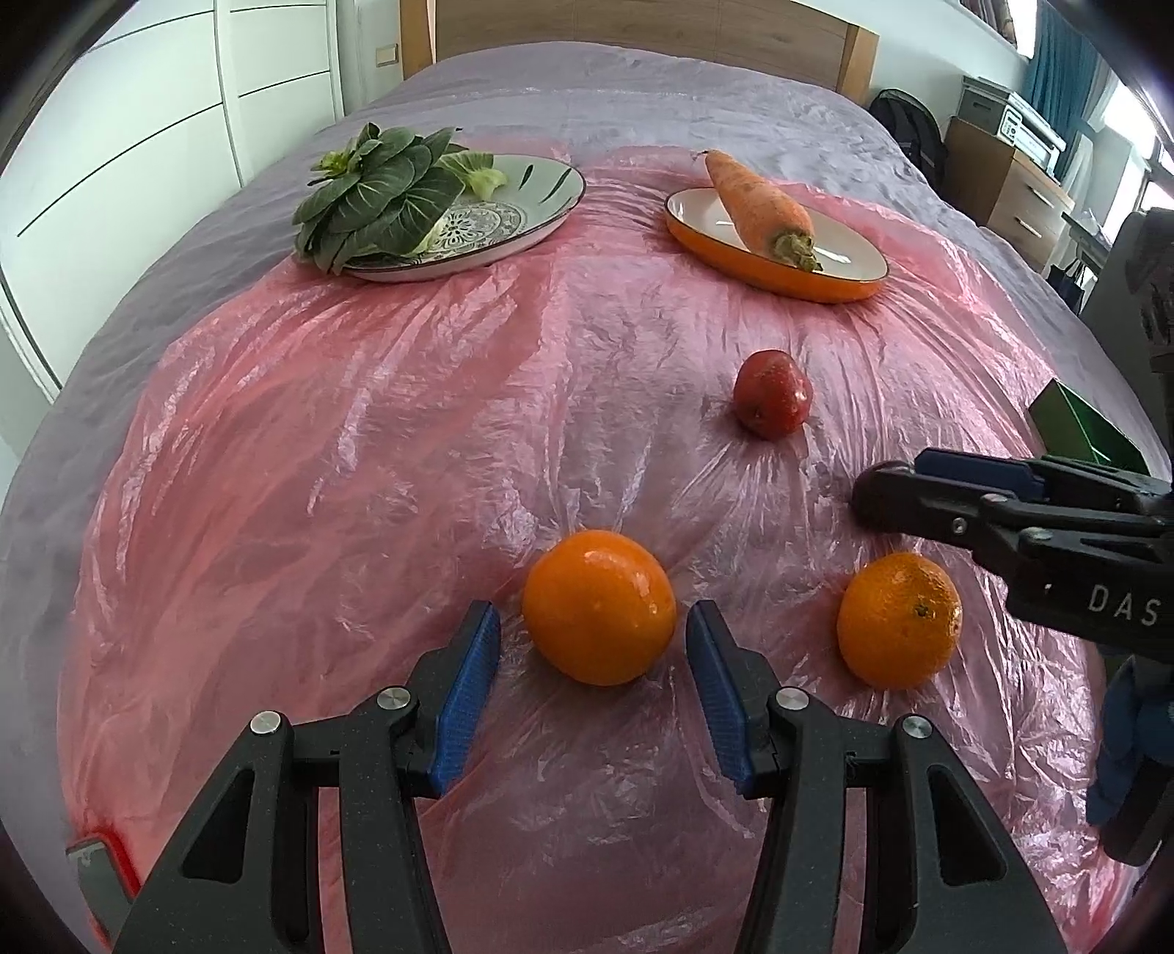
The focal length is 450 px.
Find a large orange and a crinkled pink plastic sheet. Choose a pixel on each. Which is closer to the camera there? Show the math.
Large orange: pixel (596, 597), depth ≈ 10.4 cm
Crinkled pink plastic sheet: pixel (344, 461), depth ≈ 13.6 cm
Comparison: 10.4 < 13.6
Closer to the camera: large orange
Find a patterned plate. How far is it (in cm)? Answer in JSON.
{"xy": [478, 233], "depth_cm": 26.8}
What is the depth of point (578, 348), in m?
0.177
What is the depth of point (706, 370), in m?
0.180
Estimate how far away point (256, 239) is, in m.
0.259
